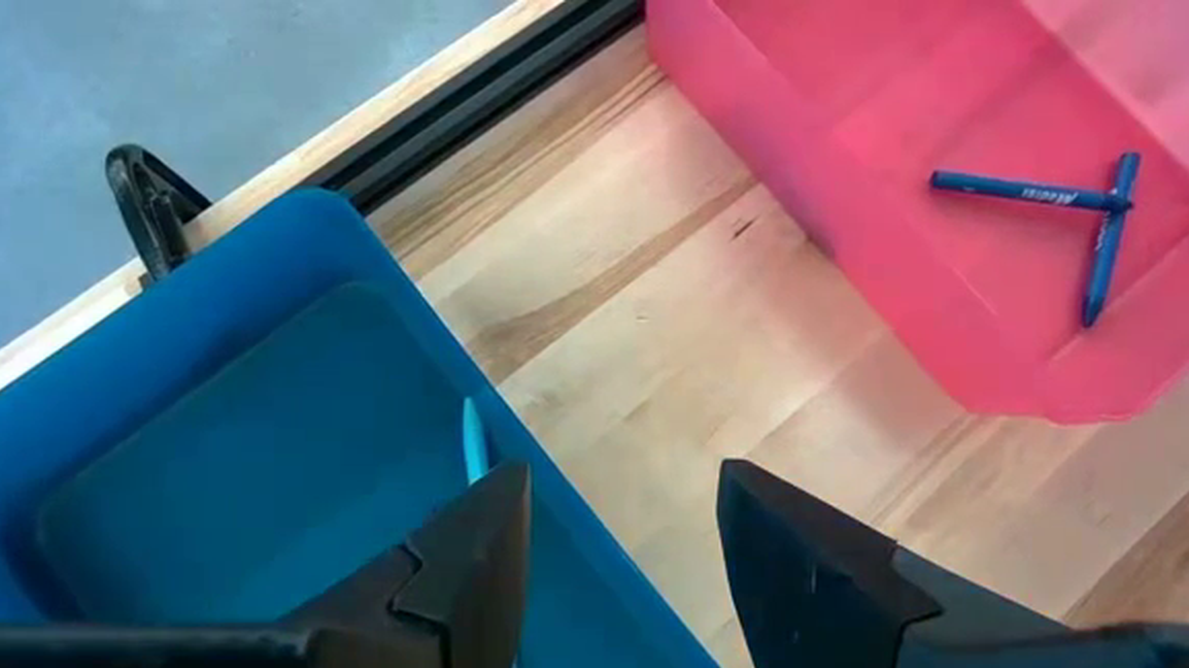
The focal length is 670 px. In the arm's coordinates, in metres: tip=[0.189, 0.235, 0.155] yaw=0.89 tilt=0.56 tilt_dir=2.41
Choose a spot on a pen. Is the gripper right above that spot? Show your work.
Pen: pixel (1128, 172)
Going straight down, the gripper lands at: (598, 506)
Offset right in the image ≈ 0.253 m
Offset up in the image ≈ 0.155 m
Image right, in the arm's axes = (cos(yaw), sin(yaw)) = (cos(0.89), sin(0.89)) = (0.629, 0.777)
Image up, in the arm's axes = (-sin(yaw), cos(yaw)) = (-0.777, 0.629)
Move = offset right · image right + offset up · image up = 0.253 · (0.629, 0.777) + 0.155 · (-0.777, 0.629) = (0.039, 0.294) m
Target = tip + move = (0.189, 0.235) + (0.039, 0.294) = (0.228, 0.529) m
Length of the move = √(0.039² + 0.294²) = 0.297 m
Lined up (within 0.02 m)? 0.297 ≥ 0.02, so no
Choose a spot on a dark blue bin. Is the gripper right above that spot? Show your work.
Dark blue bin: pixel (297, 285)
Going straight down, the gripper lands at: (598, 506)
Offset right in the image ≈ -0.118 m
Offset up in the image ≈ 0.087 m
Image right, in the arm's axes = (cos(yaw), sin(yaw)) = (cos(0.89), sin(0.89)) = (0.629, 0.777)
Image up, in the arm's axes = (-sin(yaw), cos(yaw)) = (-0.777, 0.629)
Move = offset right · image right + offset up · image up = -0.118 · (0.629, 0.777) + 0.087 · (-0.777, 0.629) = (-0.142, -0.037) m
Target = tip + move = (0.189, 0.235) + (-0.142, -0.037) = (0.047, 0.198) m
Length of the move = √((-0.142)² + (-0.037)²) = 0.147 m
Lined up (within 0.02 m)? 0.147 ≥ 0.02, so no
